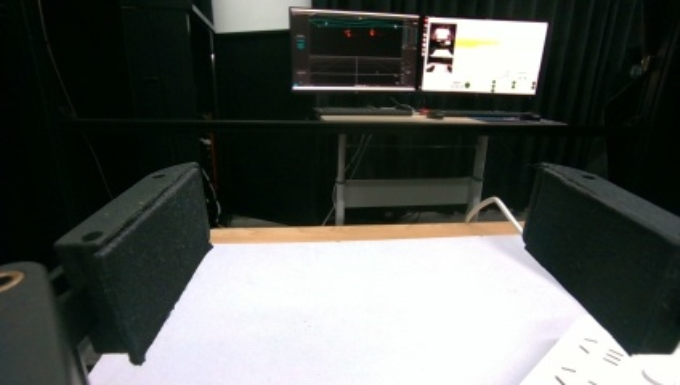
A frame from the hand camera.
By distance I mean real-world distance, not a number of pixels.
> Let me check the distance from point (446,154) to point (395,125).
approx. 1160 millimeters
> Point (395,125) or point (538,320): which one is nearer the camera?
point (538,320)
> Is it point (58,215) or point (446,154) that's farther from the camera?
point (446,154)
